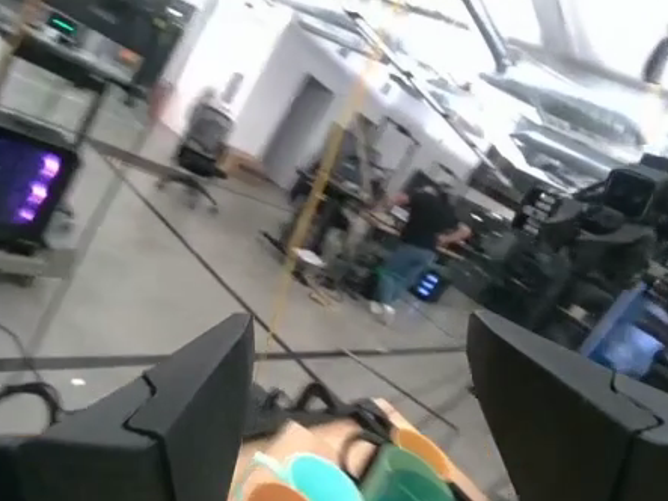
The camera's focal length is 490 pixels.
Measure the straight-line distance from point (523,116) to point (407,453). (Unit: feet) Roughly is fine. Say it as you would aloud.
seventeen feet
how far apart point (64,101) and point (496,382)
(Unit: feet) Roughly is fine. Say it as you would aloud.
eleven feet
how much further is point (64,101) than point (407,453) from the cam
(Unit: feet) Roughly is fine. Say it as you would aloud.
eight feet
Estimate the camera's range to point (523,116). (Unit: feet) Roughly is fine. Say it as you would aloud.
seventeen feet
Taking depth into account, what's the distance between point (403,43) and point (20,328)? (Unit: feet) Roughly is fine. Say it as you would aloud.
fifteen feet
